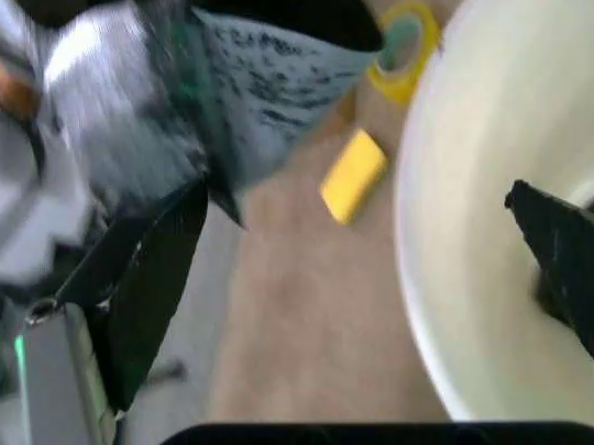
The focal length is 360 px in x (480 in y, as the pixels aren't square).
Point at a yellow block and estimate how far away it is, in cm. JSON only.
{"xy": [353, 176], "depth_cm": 56.5}
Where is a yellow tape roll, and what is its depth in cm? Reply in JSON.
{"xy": [404, 47], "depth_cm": 57.7}
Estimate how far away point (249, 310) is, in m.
0.69
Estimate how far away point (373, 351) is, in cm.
49.6
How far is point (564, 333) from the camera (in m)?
0.31
